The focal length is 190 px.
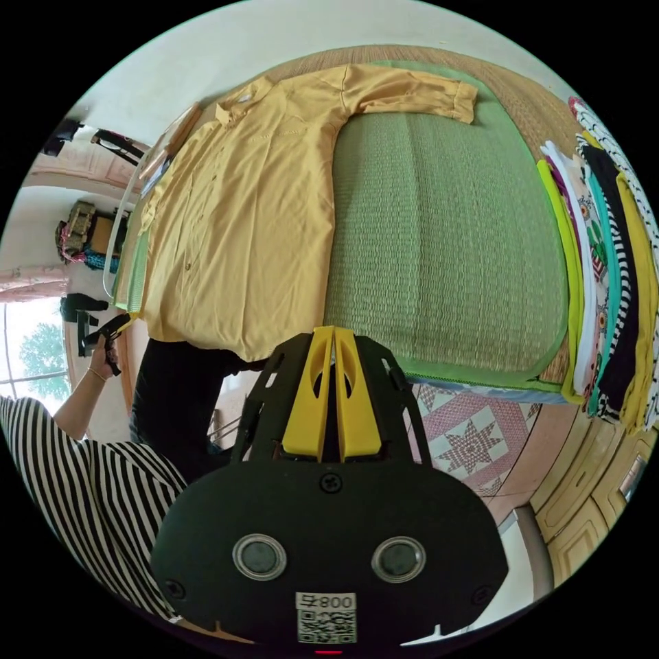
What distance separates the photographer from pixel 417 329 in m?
0.20

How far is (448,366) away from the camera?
189mm

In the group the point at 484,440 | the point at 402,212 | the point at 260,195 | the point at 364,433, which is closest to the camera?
the point at 364,433

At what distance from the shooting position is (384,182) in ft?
0.67

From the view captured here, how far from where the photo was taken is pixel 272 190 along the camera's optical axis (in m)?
0.26

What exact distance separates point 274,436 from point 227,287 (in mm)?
301

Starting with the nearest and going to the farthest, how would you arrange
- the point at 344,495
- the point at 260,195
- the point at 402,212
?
the point at 344,495 → the point at 402,212 → the point at 260,195

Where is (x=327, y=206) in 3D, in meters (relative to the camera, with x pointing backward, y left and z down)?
(-0.221, 0.008, -0.166)

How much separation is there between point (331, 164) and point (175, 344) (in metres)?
0.48

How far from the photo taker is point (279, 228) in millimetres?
256

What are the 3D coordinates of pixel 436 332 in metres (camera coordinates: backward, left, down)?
(-0.194, -0.113, -0.001)

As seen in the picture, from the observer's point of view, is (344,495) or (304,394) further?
(304,394)

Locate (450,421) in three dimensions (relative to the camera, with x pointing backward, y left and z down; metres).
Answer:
(-0.676, -0.496, 0.372)

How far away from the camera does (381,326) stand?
0.21 m

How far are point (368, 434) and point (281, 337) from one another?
216 mm

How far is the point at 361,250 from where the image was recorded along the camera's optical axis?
0.22m

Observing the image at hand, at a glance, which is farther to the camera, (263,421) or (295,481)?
(263,421)

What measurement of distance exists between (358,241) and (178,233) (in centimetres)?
47.7

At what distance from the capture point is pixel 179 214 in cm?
36.4

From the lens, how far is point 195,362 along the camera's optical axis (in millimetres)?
391

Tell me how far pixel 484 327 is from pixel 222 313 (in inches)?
14.85

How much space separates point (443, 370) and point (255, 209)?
36.6cm
